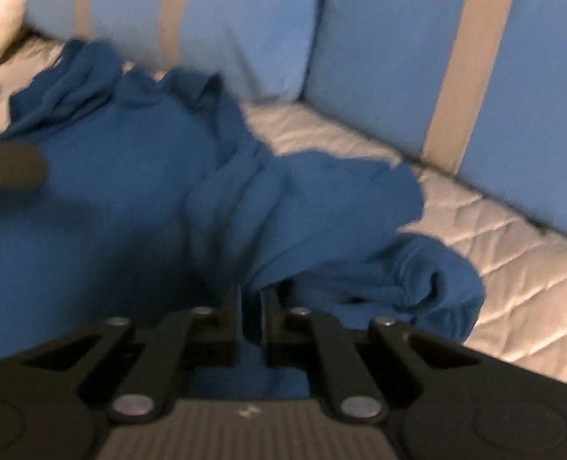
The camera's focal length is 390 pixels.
measured depth of the quilt at (x=535, y=265):
280 mm
the blue sweater at (x=66, y=213) depth:
278 mm
camera range gap the surface at (x=387, y=118) over the surface at (x=497, y=438):
327 mm
